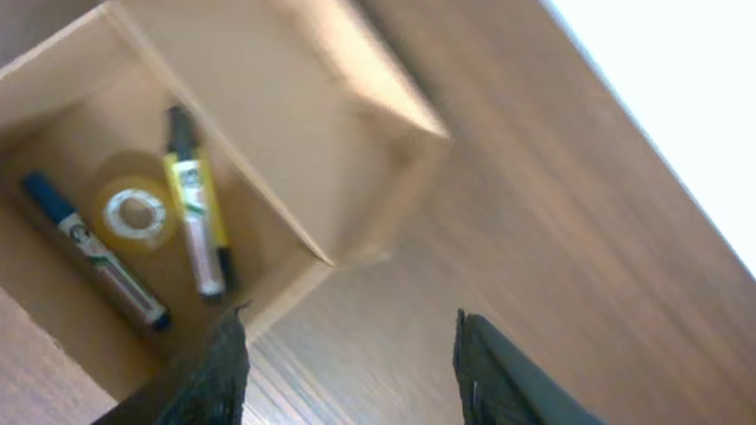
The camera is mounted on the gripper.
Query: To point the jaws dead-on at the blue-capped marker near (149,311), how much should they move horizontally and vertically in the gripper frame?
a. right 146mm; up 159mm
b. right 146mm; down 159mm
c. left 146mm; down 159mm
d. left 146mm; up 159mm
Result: c.
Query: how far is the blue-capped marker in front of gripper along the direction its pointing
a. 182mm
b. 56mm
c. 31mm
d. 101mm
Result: a.
